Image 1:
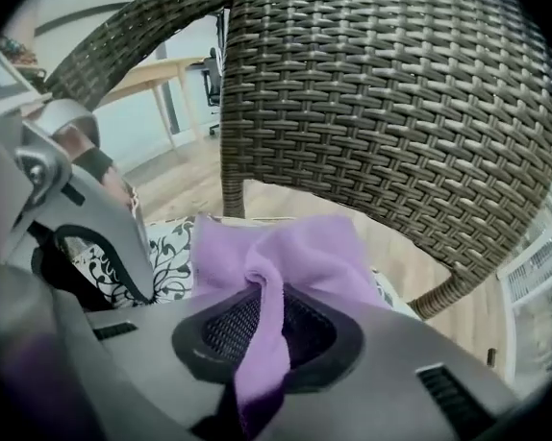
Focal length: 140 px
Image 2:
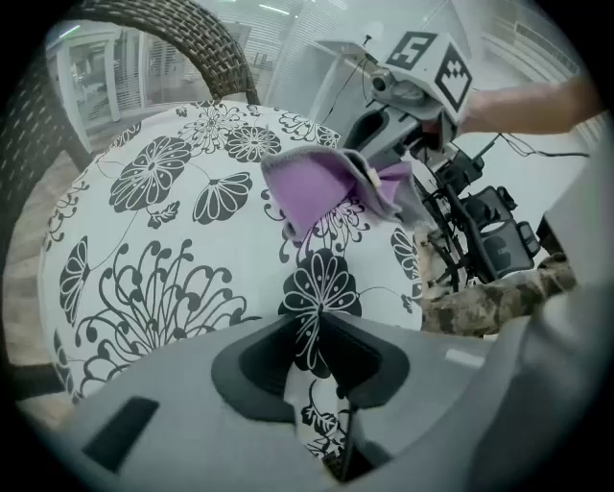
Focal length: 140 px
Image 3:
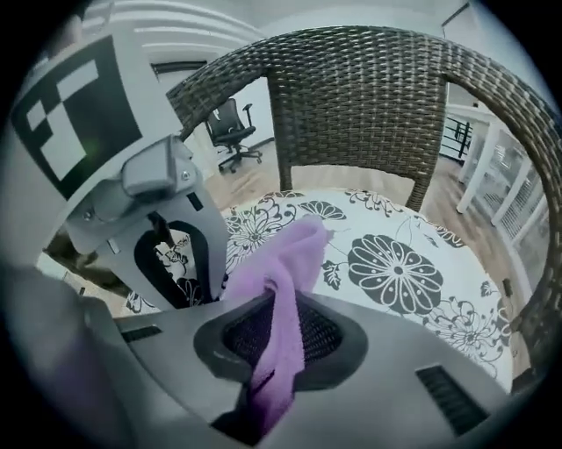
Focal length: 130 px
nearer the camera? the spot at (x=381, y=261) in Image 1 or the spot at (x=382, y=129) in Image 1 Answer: spot at (x=382, y=129) in Image 1
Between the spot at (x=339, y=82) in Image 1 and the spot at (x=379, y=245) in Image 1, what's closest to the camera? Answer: spot at (x=339, y=82) in Image 1
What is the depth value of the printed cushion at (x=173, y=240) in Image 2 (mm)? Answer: 82
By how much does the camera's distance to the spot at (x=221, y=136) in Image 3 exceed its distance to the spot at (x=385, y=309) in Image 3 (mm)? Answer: 1338
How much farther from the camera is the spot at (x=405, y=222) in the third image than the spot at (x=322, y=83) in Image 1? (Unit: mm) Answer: 70
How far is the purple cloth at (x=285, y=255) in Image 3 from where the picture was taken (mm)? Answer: 118
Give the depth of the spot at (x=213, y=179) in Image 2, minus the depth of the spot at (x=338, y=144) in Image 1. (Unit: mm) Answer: 28
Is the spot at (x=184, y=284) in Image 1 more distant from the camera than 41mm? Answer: Yep.
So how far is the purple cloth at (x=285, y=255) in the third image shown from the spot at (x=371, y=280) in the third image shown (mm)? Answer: 82
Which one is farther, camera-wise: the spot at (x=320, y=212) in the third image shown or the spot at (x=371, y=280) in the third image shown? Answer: spot at (x=320, y=212) in the third image shown
